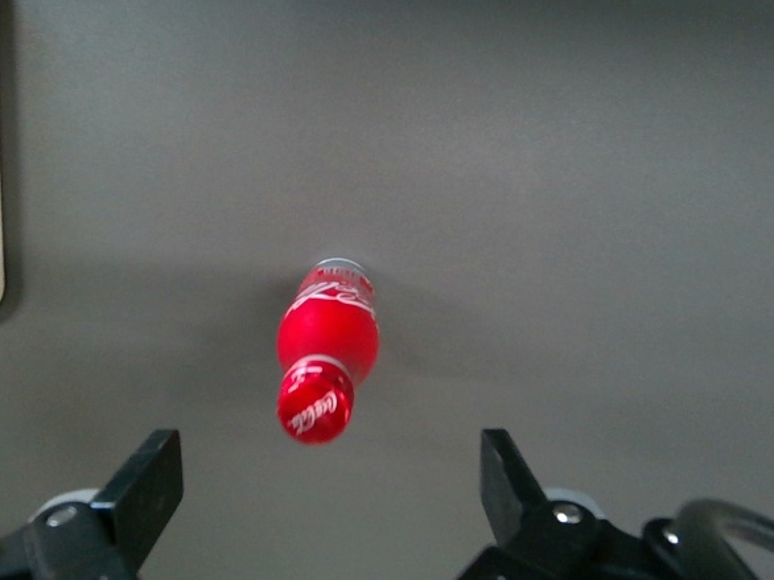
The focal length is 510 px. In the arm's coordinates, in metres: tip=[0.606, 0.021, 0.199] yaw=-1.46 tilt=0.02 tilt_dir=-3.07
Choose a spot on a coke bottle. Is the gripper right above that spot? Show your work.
Coke bottle: pixel (326, 337)
Where the gripper would land: (330, 402)
Error right in the image ≈ -0.004 m
Error up in the image ≈ 0.011 m
Image right, in the arm's axes = (cos(yaw), sin(yaw)) = (cos(-1.46), sin(-1.46)) = (0.111, -0.994)
Image up, in the arm's axes = (-sin(yaw), cos(yaw)) = (0.994, 0.111)
Move = error right × image right + error up × image up = -0.004 × (0.111, -0.994) + 0.011 × (0.994, 0.111) = (0.010, 0.005) m
Target = tip + move = (0.606, 0.021) + (0.010, 0.005) = (0.616, 0.026) m
Distance to move = √(0.010² + 0.005²) = 0.011 m
Lined up (within 0.02 m)? 0.011 < 0.02, so yes
